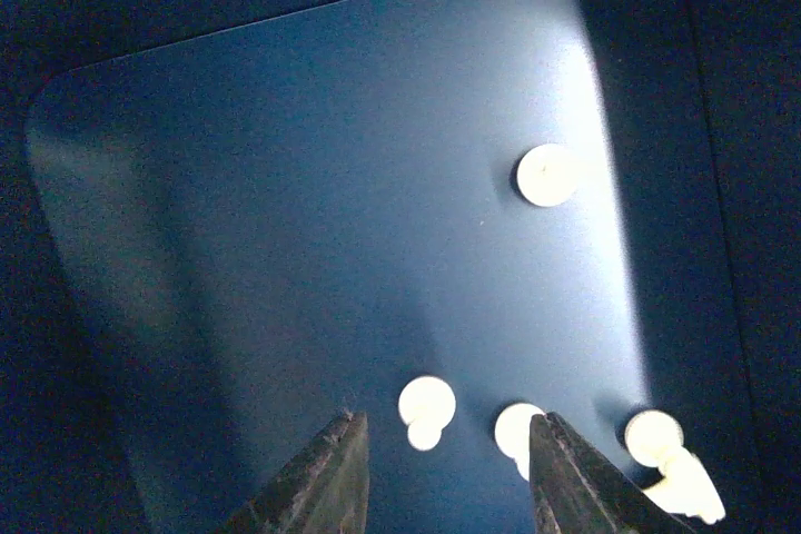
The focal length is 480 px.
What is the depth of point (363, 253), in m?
0.134
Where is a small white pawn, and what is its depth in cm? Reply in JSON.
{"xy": [427, 399], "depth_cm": 13.5}
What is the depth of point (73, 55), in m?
0.124
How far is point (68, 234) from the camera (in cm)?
13.4
